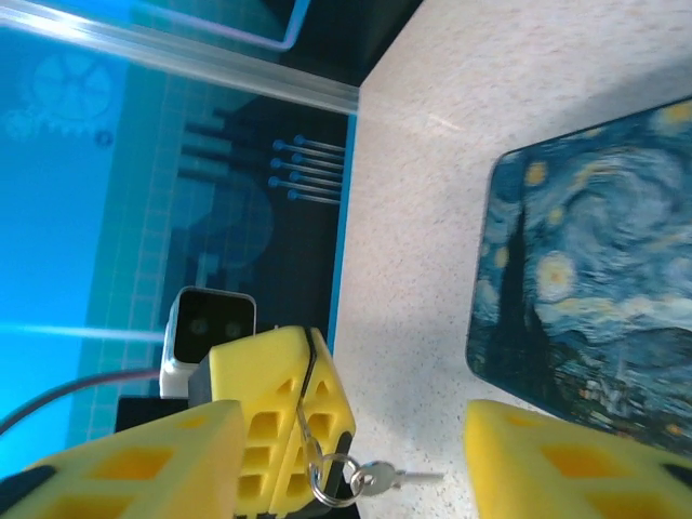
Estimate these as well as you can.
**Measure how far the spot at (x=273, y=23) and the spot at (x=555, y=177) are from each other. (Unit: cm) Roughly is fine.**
62

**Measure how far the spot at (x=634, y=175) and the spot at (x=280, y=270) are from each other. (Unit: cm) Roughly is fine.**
68

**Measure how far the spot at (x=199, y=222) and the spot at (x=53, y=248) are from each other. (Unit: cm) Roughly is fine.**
23

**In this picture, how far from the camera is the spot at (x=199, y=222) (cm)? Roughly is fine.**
76

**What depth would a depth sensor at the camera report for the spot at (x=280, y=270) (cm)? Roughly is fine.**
80

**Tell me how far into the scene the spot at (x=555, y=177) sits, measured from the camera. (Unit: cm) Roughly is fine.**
20

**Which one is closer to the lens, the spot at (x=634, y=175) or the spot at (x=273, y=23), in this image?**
spot at (x=634, y=175)

